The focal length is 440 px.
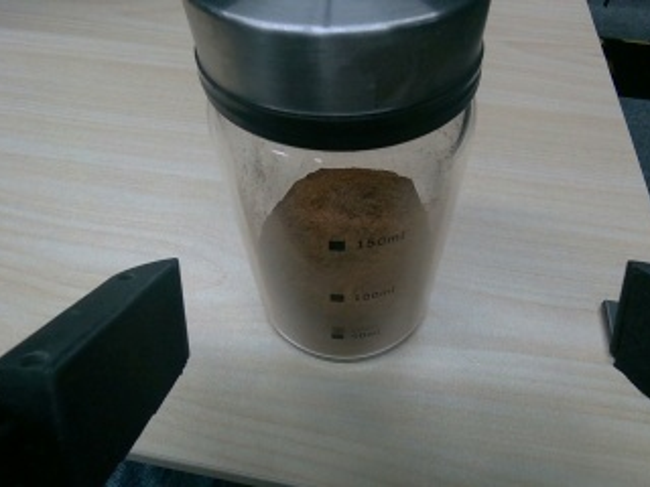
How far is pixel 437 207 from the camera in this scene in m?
0.10

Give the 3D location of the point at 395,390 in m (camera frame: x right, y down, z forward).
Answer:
(0.022, 0.045, 0.135)

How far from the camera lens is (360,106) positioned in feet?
0.23

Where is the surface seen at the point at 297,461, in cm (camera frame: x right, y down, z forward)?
(-0.7, 6.1, 12.4)

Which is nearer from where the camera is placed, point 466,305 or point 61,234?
point 466,305

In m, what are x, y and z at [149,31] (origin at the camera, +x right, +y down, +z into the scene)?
(-0.106, -0.130, 0.276)

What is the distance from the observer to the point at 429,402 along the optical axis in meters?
0.13

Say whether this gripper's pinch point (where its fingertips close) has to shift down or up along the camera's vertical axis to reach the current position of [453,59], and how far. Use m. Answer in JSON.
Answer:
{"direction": "up", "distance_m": 0.036}

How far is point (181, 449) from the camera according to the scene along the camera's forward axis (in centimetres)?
12.8

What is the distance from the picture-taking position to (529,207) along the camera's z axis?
0.18m

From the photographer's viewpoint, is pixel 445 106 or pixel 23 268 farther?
pixel 23 268

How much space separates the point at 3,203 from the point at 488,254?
19.7cm

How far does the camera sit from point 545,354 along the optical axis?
0.14 m

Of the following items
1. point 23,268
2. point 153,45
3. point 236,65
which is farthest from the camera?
point 153,45

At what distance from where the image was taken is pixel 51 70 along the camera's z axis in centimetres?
25.2

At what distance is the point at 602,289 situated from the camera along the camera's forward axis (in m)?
0.15

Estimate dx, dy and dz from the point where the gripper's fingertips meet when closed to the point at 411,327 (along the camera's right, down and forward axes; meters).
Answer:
(0.010, 0.020, 0.025)

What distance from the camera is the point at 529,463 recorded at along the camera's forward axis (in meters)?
0.12

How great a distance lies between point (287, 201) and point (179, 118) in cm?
15.7

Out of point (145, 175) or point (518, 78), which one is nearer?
point (145, 175)

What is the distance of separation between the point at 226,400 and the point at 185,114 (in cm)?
14.7

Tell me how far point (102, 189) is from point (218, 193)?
4.9 centimetres

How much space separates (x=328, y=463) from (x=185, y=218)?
108 mm

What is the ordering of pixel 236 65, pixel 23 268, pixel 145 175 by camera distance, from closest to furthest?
pixel 236 65 → pixel 23 268 → pixel 145 175

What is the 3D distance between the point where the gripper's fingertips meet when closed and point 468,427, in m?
0.06

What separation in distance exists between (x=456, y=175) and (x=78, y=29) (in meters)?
0.28

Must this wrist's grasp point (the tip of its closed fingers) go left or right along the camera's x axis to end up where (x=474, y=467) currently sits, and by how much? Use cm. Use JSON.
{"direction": "right", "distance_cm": 2.5}
